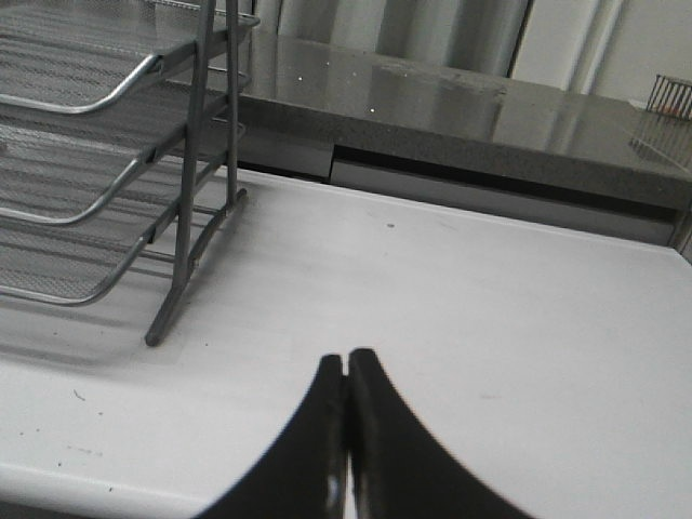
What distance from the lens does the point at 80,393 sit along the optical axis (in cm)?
33.1

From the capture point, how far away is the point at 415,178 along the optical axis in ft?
2.258

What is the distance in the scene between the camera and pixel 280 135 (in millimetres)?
670

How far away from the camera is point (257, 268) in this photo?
492 millimetres

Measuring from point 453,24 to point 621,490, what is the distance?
1.050m

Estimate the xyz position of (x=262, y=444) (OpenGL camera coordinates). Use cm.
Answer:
(-4.8, -11.8, -32.0)

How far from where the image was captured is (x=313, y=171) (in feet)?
2.284

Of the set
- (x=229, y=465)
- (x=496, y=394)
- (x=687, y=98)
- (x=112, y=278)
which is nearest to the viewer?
(x=229, y=465)

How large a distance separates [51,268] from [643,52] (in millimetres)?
1209

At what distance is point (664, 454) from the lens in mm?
370

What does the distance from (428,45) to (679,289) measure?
0.796 m

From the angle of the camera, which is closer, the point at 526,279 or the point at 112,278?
the point at 112,278

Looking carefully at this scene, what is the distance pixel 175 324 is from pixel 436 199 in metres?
0.405

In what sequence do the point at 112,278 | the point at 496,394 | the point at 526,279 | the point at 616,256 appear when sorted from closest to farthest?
the point at 112,278 → the point at 496,394 → the point at 526,279 → the point at 616,256

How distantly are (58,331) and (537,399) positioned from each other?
13.68 inches

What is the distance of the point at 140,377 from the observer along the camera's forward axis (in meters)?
0.349

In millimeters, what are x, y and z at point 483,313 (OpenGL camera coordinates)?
(129, -60, -489)

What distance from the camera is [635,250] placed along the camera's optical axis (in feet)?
2.245

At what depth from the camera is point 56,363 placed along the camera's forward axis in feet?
1.144

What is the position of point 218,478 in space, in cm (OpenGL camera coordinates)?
(-6.8, -12.8, -29.6)

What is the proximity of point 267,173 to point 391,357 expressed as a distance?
0.372 metres

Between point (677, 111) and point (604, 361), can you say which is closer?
point (604, 361)

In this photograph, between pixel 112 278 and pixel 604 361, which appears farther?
pixel 604 361
